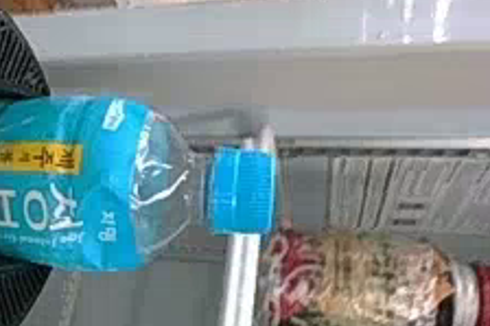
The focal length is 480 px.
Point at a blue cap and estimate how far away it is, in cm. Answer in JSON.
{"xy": [239, 202], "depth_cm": 16.7}
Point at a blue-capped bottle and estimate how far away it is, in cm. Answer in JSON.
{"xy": [62, 180], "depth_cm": 14.5}
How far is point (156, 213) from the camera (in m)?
0.159
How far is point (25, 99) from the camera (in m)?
0.167
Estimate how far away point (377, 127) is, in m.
0.281
